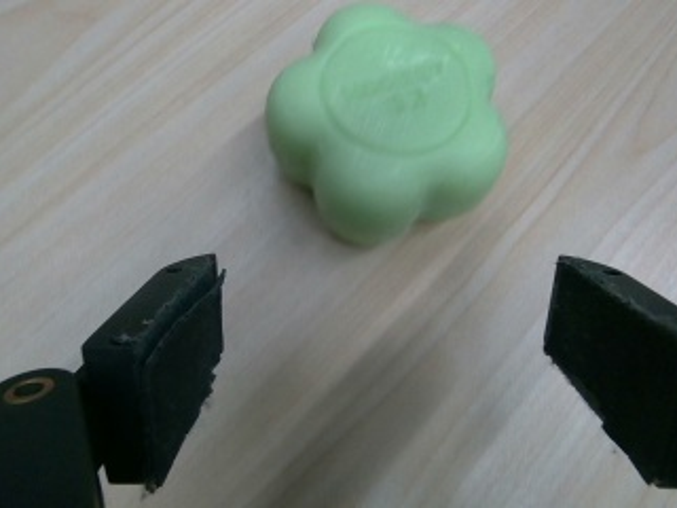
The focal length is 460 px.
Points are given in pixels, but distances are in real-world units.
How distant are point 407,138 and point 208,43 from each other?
9.0 centimetres

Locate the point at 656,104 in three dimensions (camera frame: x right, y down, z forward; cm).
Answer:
(11.2, -5.3, 15.9)

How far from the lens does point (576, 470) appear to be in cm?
12.5

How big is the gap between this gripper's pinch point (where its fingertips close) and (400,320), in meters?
0.025

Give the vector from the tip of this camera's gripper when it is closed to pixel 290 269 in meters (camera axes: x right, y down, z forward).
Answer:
(-0.025, -0.003, 0.024)

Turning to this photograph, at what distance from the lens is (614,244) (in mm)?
144

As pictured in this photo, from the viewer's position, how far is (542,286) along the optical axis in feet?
0.456

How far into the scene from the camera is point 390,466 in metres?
0.124

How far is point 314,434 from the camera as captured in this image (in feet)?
0.411

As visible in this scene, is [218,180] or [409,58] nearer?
[409,58]

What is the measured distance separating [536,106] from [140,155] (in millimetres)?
133

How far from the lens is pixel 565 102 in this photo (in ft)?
0.517

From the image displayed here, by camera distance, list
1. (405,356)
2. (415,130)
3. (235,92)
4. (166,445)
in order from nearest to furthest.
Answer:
(166,445)
(415,130)
(405,356)
(235,92)

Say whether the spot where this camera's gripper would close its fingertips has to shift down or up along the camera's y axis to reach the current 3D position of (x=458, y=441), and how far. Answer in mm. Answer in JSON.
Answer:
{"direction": "down", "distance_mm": 44}

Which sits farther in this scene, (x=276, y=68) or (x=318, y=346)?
(x=276, y=68)

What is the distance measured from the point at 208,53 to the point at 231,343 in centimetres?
9.9

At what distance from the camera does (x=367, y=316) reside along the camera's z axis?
13.5 cm

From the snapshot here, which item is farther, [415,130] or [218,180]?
[218,180]

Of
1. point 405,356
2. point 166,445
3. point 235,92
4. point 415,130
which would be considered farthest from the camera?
point 235,92

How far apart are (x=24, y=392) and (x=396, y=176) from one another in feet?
0.272

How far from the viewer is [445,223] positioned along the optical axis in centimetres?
14.4

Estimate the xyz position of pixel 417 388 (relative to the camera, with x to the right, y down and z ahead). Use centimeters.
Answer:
(2.2, 3.8, 12.9)

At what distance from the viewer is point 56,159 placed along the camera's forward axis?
145 mm

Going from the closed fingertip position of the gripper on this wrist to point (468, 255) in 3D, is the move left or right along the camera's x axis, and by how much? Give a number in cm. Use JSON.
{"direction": "right", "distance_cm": 2.9}

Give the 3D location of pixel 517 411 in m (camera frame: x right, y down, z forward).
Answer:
(0.051, 0.045, 0.128)

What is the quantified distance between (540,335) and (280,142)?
0.093 metres

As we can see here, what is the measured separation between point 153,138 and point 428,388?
0.377 feet
